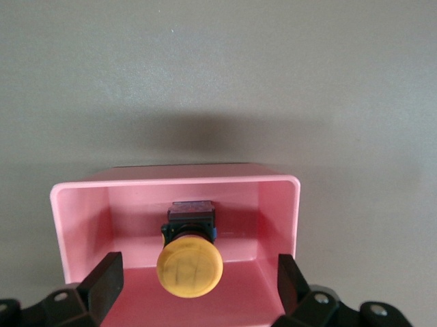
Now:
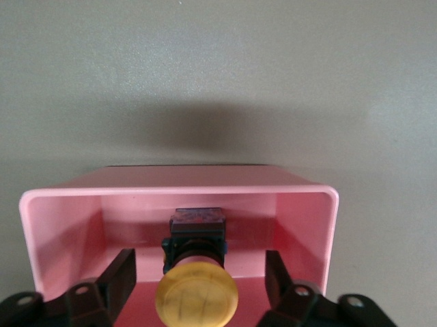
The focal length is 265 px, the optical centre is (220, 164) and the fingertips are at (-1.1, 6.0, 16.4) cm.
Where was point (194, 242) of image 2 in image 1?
[187, 226]
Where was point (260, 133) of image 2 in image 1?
[243, 136]
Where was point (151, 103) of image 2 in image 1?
[150, 113]
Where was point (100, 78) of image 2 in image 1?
[107, 93]
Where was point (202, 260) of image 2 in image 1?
[194, 236]
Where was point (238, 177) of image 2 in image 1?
[222, 172]
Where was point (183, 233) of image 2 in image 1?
[179, 220]
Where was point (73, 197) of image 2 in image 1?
[88, 190]
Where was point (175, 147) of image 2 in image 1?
[171, 150]
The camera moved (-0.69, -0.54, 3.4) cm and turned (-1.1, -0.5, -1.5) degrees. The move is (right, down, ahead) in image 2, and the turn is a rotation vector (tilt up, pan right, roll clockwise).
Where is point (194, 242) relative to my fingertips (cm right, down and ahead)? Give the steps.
In image 1: (187, 226)
Lens distortion: small
With the camera's turn undone = (187, 226) rotated by (1.1, 0.5, 1.5) degrees = (188, 220)
Parallax in y = 220 - 242 = -22 px
Pixels from centre = 220 - 164 = 56 px
Depth = (focal length · move down - pixels from centre · move ahead) / parallax = (265 · (-0.54) - 56 · 3.4) / (-22) = (-143.1 - 190.4) / (-22) = -333.5 / (-22) = 15.2 cm
Right of the camera = (x - centre x) · depth / focal length = (194 - 220) · 15.2 / 265 = -1.5 cm
Down from the camera = (y - centre y) · depth / focal length = (242 - 164) · 15.2 / 265 = 4.5 cm
From the fingertips = (right, down, depth) - fingertips = (-1.5, 4.5, 15.2) - (-1.1, 6.0, 16.4) = (-0.4, -1.5, -1.2) cm
Between the fingers? maybe
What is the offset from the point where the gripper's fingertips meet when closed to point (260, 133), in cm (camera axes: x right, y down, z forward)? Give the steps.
In image 1: (243, 136)
Lens distortion: small
With the camera's turn undone = (243, 136) rotated by (1.1, 0.5, 1.5) degrees = (246, 131)
Parallax in x = 246 - 260 = -14 px
Pixels from centre = 246 - 220 = 26 px
Depth = (focal length · move right - pixels from centre · move ahead) / parallax = (265 · (-0.69) - 26 · 3.4) / (-14) = (-182.85 - 88.4) / (-14) = -271.25 / (-14) = 19.4 cm
Right of the camera = (x - centre x) · depth / focal length = (260 - 220) · 19.4 / 265 = 2.9 cm
Down from the camera = (y - centre y) · depth / focal length = (133 - 164) · 19.4 / 265 = -2.3 cm
From the fingertips = (right, down, depth) - fingertips = (2.9, -2.3, 19.4) - (-1.1, 6.0, 16.4) = (4.0, -8.3, 3.0) cm
Between the fingers? no
